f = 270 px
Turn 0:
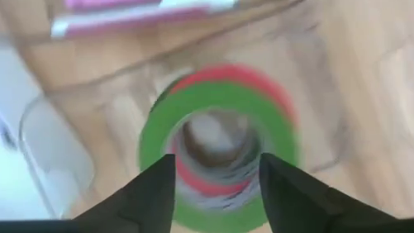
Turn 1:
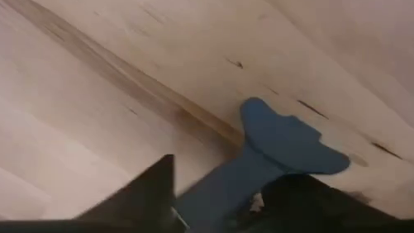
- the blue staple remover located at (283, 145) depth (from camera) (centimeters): 9.0
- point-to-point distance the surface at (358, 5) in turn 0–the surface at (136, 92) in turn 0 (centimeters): 22.5
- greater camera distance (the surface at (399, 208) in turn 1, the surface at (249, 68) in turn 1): surface at (399, 208) in turn 1
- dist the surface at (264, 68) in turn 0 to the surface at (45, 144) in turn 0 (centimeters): 22.9
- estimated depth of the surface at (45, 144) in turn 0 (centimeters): 25.7
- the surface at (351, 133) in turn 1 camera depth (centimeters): 9.8
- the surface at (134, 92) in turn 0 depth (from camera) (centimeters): 27.0
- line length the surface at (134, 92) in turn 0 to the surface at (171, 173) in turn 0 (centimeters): 19.7
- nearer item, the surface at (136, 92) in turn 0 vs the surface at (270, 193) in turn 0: surface at (270, 193) in turn 0
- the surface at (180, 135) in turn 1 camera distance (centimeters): 10.7
